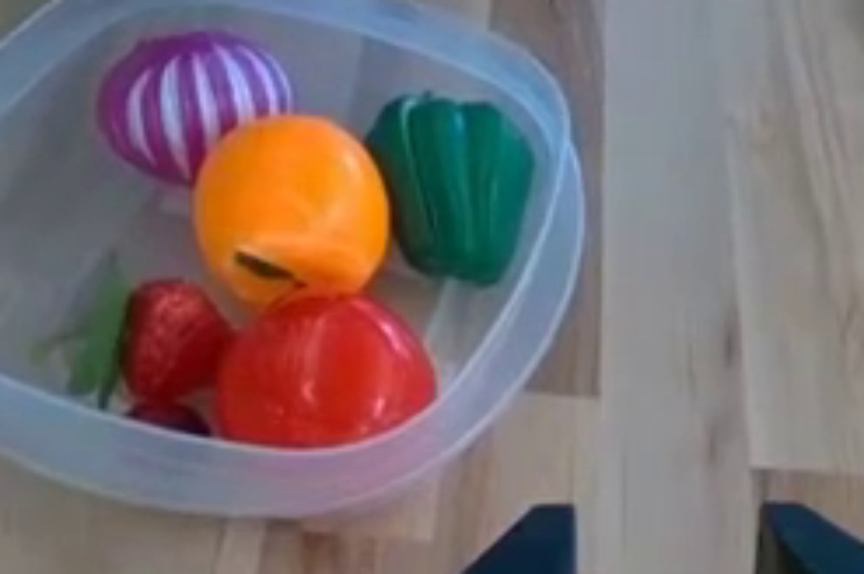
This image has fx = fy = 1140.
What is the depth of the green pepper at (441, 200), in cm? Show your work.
Real span: about 5.1 cm
Edge pixels: (427, 274), (461, 102)
Apparent span = sqrt((461 - 427)^2 + (274 - 102)^2) = 175 px
Distance = focal length * real span / apparent span = 1140 * 5.1 / 175 = 33.2 cm
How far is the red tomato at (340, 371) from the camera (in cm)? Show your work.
Real span: about 5.2 cm
Edge pixels: (222, 371), (432, 371)
Apparent span = 432 - 222 = 210 px
Distance = focal length * real span / apparent span = 1140 * 5.2 / 210 = 28.2 cm
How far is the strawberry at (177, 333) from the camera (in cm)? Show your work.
Real span: about 3.2 cm
Edge pixels: (166, 405), (185, 284)
Apparent span = sqrt((185 - 166)^2 + (405 - 284)^2) = 122 px
Distance = focal length * real span / apparent span = 1140 * 3.2 / 122 = 29.9 cm
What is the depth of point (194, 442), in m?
0.267
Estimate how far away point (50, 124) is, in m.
0.363
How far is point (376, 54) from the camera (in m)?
0.400
